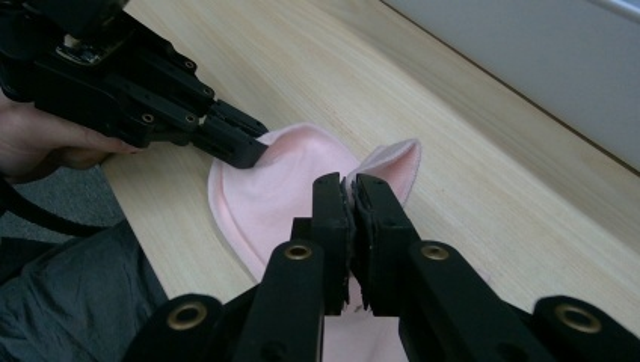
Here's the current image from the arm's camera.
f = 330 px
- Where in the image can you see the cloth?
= (280, 187)
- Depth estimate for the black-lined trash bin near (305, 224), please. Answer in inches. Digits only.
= No black-lined trash bin in view.
